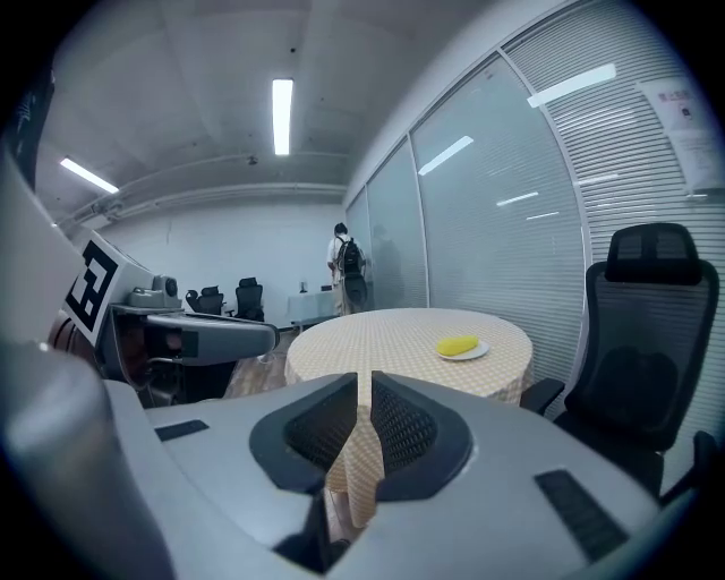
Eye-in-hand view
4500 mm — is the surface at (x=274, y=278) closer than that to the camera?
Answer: yes
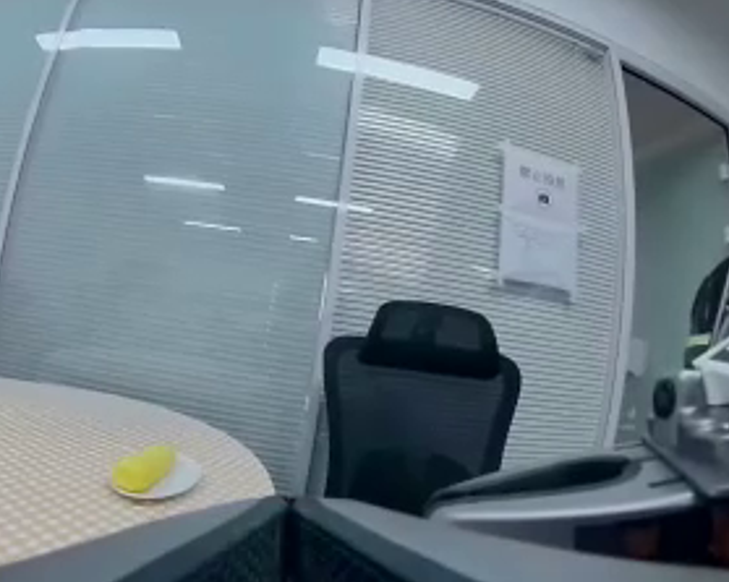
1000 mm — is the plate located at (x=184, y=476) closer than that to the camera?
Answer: yes
